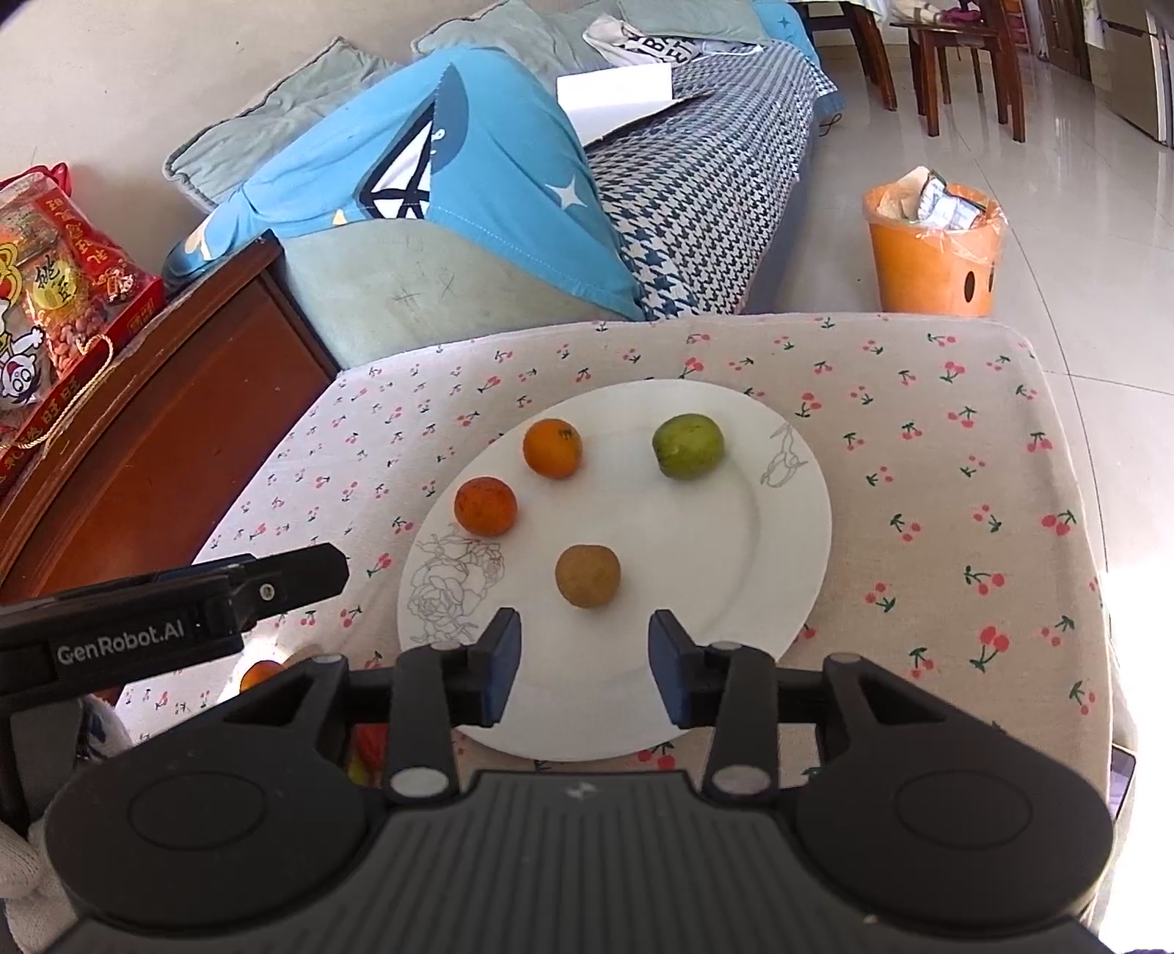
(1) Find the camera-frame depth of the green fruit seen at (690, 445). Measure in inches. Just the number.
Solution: 9.3
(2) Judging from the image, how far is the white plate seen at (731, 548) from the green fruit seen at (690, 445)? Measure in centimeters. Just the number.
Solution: 4.9
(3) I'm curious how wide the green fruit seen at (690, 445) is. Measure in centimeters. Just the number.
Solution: 3.1
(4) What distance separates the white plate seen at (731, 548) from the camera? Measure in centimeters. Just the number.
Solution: 22.0
